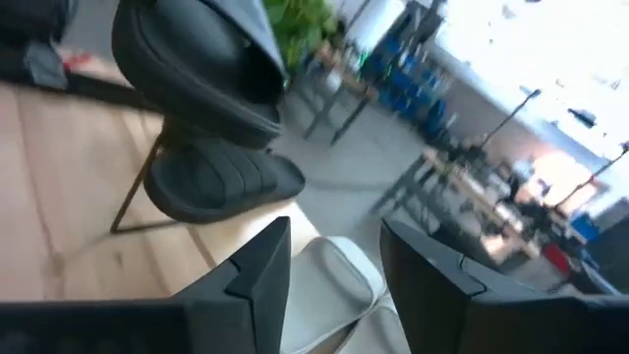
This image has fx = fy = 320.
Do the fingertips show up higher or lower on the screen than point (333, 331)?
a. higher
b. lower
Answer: a
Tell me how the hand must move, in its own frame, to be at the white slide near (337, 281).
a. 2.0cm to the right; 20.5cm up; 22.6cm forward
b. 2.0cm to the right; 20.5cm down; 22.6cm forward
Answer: b
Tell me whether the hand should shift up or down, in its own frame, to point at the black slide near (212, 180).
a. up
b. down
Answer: b
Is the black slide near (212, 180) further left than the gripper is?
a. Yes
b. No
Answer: a
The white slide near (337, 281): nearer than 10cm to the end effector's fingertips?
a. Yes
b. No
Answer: b
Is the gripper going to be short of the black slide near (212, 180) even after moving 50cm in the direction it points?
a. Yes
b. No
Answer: b
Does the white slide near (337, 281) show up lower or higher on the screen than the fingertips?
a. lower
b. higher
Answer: a
